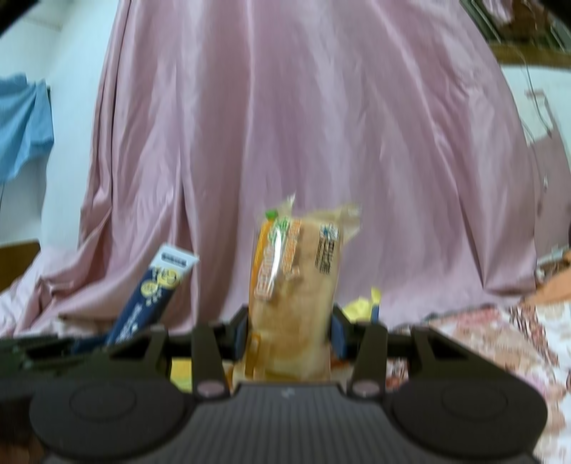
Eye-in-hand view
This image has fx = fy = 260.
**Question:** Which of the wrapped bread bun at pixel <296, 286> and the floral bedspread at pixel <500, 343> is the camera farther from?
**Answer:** The floral bedspread, it's more distant.

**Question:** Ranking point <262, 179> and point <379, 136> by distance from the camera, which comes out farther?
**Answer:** My answer is point <262, 179>.

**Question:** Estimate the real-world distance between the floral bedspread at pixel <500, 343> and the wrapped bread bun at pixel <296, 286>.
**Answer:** They're about 0.241 m apart.

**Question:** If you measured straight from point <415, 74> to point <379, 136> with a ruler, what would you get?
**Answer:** About 0.232 m.

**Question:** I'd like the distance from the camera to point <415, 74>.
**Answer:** I'd estimate 0.462 m.

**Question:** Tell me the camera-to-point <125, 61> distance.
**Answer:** Looks like 0.489 m.

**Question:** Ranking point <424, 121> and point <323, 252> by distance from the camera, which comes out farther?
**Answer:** Probably point <424, 121>.

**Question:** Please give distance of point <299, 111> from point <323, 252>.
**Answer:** About 0.432 m apart.

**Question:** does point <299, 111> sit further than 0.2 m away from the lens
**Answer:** Yes

